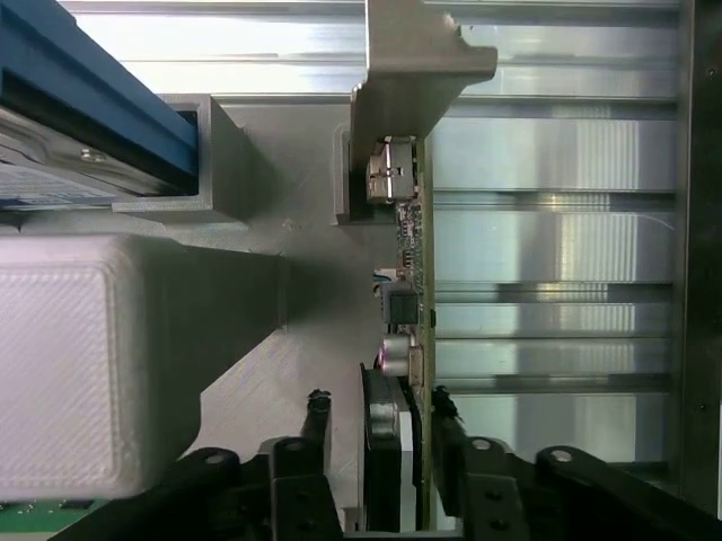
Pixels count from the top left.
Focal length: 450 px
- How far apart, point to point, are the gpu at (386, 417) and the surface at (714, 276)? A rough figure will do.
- About 15 centimetres apart.
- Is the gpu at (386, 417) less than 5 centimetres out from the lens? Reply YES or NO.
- NO
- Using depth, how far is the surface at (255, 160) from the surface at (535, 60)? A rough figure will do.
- 13 centimetres
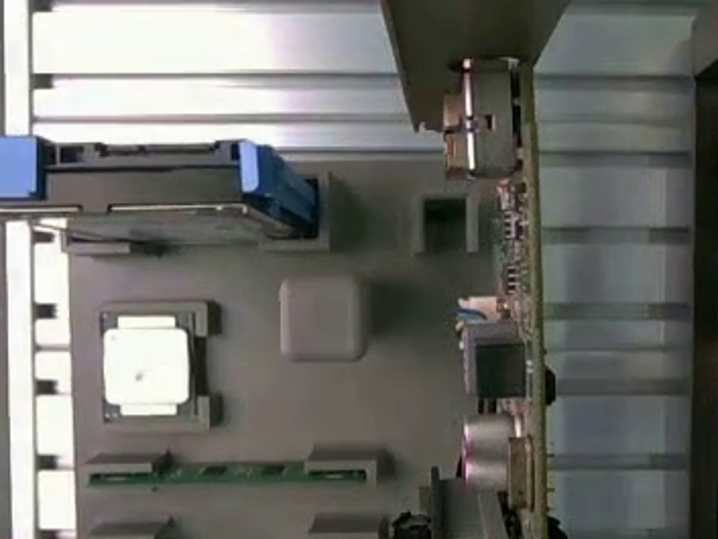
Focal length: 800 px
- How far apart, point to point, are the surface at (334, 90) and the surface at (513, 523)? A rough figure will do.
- About 33 centimetres apart.
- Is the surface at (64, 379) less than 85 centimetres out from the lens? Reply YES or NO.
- YES
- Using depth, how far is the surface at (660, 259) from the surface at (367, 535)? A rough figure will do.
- 20 centimetres
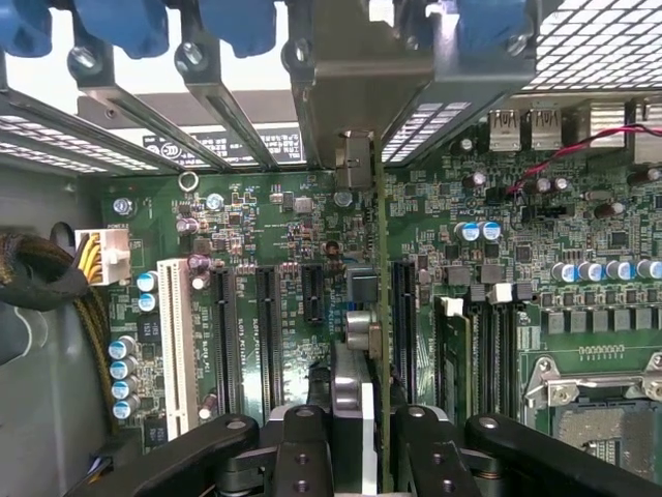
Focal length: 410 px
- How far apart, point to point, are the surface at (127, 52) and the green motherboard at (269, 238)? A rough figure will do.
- About 12 centimetres apart.
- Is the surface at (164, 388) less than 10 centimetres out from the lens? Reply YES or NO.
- NO
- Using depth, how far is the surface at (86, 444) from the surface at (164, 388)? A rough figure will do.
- 4 centimetres
